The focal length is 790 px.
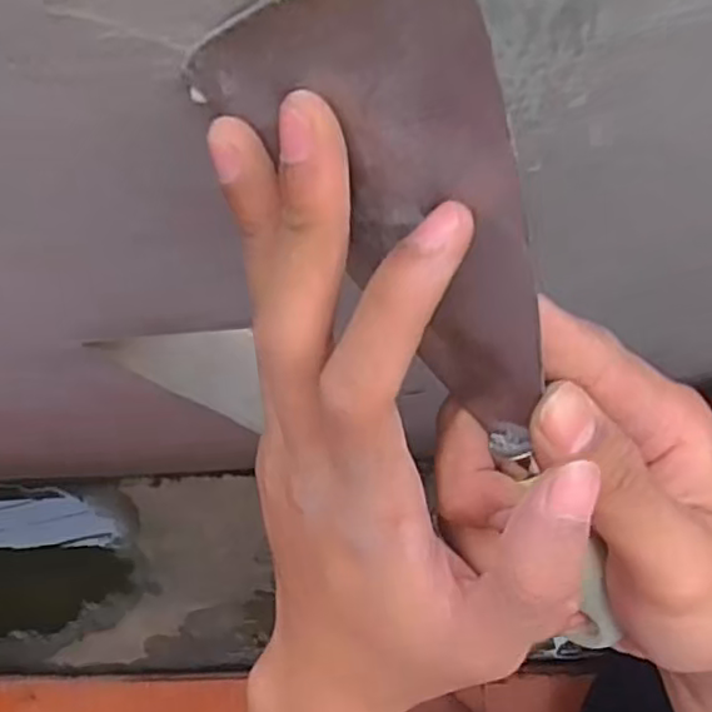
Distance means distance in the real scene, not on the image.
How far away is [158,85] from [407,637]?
0.148 metres

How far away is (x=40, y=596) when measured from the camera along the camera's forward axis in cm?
156.6

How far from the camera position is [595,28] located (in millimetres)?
184

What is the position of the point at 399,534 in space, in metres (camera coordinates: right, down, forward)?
(0.011, 0.048, 0.201)

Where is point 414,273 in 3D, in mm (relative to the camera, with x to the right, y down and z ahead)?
(12, -14, 169)

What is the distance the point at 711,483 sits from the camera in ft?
0.712

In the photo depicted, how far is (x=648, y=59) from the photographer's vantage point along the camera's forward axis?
200 mm

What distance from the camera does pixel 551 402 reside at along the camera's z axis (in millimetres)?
198

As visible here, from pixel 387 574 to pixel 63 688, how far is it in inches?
62.62

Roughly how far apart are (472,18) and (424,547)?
122 mm

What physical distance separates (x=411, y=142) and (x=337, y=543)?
99 millimetres

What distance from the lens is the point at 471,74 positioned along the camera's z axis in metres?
0.154

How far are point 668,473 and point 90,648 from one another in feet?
5.128

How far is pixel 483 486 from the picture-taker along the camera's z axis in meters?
0.209

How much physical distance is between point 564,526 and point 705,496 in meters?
0.055

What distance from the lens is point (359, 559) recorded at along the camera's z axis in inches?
8.10

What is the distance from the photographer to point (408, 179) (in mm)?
177

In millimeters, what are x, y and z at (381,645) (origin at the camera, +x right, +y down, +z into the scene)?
(7, 85, 215)
